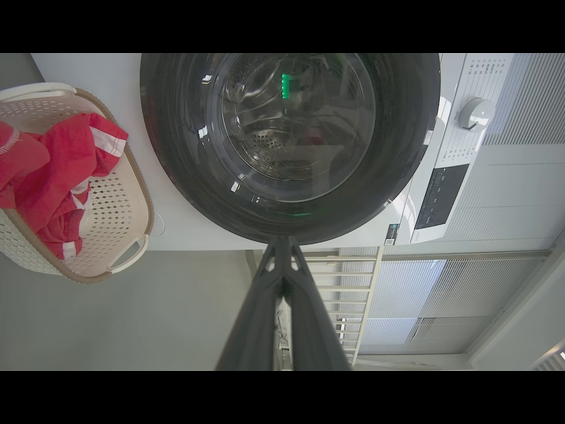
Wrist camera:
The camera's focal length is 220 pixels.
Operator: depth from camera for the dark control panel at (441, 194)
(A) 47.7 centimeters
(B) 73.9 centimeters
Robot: A
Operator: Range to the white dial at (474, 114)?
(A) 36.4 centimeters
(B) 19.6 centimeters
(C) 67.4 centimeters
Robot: A
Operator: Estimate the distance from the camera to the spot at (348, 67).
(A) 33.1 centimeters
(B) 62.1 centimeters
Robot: A
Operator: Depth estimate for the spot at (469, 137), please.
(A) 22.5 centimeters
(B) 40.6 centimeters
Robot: B
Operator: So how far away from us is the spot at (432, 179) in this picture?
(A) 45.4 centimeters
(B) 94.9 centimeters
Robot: A
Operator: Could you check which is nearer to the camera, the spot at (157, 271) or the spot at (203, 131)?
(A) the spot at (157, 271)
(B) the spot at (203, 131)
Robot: B
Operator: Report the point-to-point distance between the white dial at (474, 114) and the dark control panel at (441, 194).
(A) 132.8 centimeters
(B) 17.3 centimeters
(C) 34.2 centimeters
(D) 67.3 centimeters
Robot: B
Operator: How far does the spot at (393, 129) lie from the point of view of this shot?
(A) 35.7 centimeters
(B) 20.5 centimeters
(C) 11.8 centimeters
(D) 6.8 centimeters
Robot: A
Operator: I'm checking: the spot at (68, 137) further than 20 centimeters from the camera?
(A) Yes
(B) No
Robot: A
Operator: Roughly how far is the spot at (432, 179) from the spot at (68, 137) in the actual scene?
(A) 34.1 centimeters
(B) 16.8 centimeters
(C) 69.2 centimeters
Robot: C
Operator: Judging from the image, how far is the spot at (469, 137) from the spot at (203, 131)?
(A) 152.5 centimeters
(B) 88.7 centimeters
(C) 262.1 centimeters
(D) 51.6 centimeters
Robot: D
